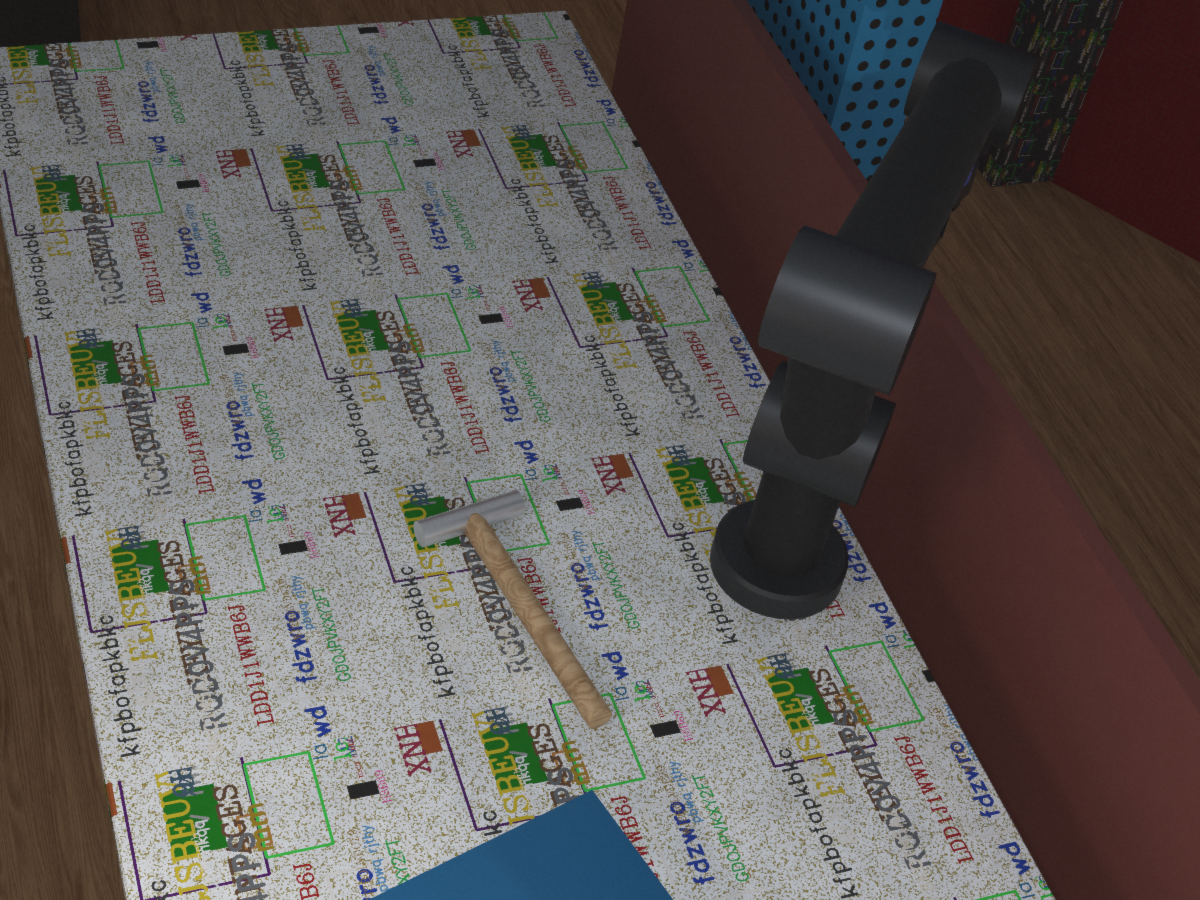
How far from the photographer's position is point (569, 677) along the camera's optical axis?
1677 millimetres

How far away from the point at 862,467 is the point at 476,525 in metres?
0.387

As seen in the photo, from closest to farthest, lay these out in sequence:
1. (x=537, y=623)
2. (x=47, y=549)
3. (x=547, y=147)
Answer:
1. (x=537, y=623)
2. (x=547, y=147)
3. (x=47, y=549)

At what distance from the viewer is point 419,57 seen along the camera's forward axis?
2365 millimetres

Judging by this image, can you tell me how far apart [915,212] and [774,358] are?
26.94 inches

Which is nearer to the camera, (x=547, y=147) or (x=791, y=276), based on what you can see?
(x=791, y=276)

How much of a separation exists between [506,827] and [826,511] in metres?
0.421

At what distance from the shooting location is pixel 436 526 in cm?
177.9

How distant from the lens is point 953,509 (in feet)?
6.146

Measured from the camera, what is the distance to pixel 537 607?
1.726 m

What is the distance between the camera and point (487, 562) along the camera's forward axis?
1.767 m

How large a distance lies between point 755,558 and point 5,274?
1.812 meters

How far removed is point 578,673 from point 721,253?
0.822m

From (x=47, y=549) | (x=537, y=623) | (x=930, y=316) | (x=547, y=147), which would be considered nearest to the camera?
(x=537, y=623)

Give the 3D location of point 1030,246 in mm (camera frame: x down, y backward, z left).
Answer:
(-397, -3583, -840)

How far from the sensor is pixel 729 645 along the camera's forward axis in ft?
5.773

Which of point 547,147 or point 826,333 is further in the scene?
point 547,147

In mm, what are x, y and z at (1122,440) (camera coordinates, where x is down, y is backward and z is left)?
(-17, -3228, -918)

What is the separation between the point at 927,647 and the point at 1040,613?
0.239 meters

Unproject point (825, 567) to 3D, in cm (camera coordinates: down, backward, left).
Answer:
(11.5, -180.0, -22.1)

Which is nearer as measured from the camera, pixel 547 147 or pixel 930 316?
pixel 930 316

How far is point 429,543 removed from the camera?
5.840 feet

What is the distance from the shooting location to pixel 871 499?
6.700ft
